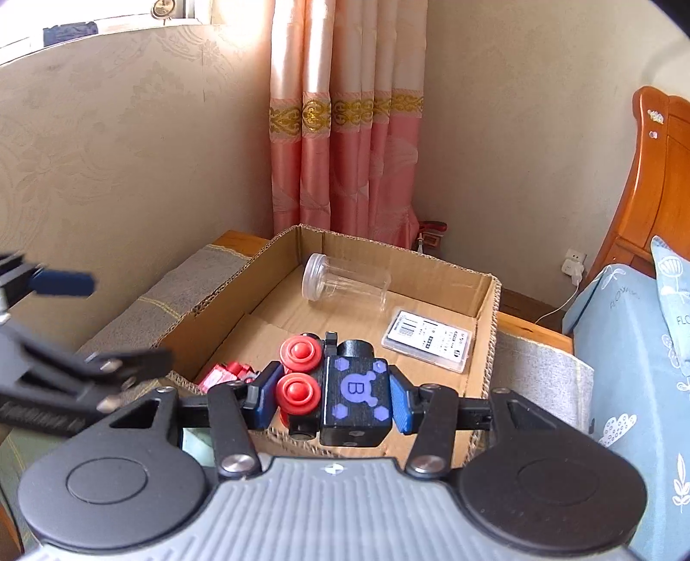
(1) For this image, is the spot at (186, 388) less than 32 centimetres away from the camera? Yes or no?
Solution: yes
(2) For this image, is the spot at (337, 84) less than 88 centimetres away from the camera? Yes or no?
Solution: yes
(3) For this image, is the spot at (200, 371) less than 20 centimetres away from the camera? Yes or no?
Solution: no
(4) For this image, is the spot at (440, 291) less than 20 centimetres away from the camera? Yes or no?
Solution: no
